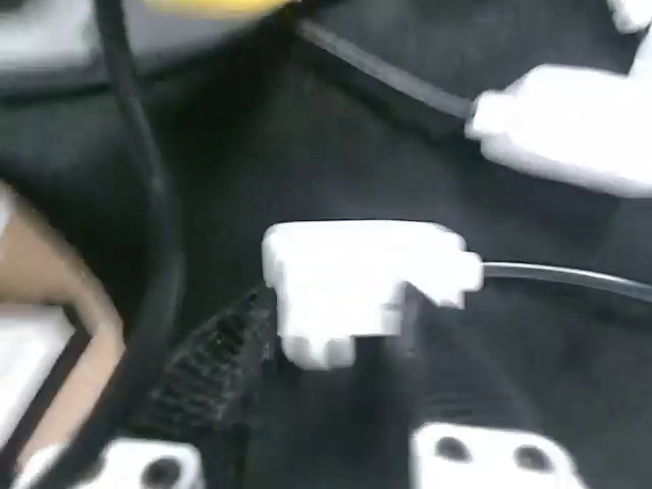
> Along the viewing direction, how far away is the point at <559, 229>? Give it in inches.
5.4 inches
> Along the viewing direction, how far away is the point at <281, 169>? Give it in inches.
5.3 inches
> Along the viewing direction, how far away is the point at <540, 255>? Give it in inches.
5.4 inches
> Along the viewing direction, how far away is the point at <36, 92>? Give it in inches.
5.2 inches
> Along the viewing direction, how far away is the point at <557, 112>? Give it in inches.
4.1 inches
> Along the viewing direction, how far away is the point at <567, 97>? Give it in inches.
4.0 inches
